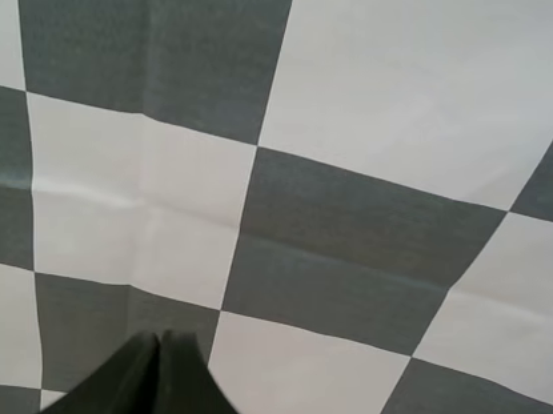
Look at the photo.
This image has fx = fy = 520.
1. How far away does the surface at (437, 401) sit from the point where this was shot in centimetres? Number only.
44.0
2. camera to the surface at (521, 83) distance pls
I need it in centimetres. Number only.
28.0
3. what depth is the surface at (88, 309) at
I need it in centimetres. Number only.
42.1
4. Is the surface at (163, 260) less than 30 cm out from the lens?
No
5. Tell me: the surface at (407, 91) or the surface at (333, 378), which is nearer the camera?
surface at (407, 91)
